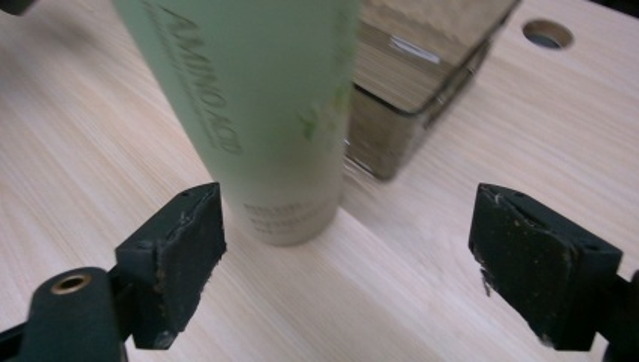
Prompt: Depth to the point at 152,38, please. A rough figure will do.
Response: Maybe 9 cm.

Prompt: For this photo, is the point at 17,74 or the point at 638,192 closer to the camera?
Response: I'd say the point at 638,192.

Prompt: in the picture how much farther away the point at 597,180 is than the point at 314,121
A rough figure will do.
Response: Approximately 12 cm.

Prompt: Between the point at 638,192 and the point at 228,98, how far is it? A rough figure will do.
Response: Approximately 30 cm.

